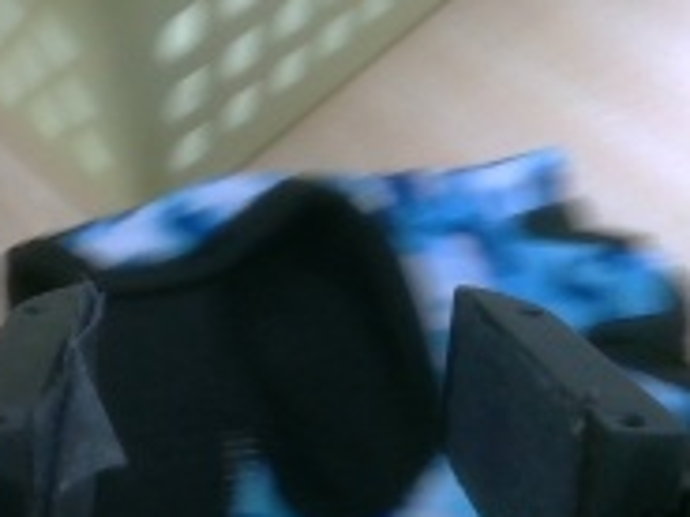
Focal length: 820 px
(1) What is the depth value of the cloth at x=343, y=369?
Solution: 5.2 in
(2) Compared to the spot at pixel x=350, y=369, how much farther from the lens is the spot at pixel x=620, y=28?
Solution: 3.8 in
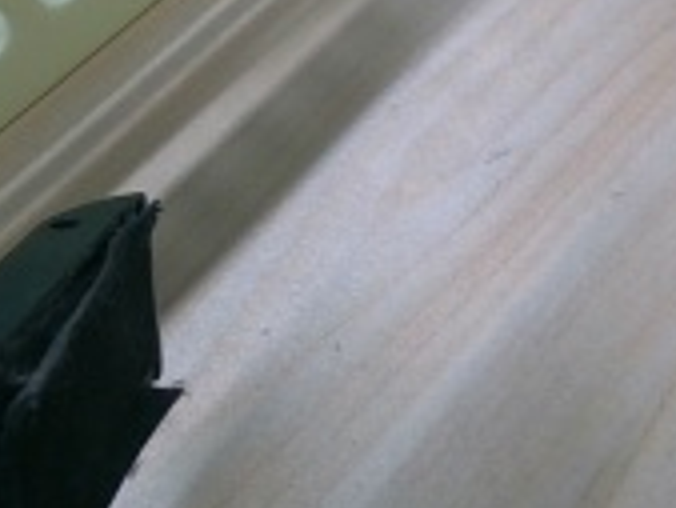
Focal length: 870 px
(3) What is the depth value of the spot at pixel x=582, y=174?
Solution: 5.5 in
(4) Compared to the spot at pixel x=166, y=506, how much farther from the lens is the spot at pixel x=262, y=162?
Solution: 0.9 in
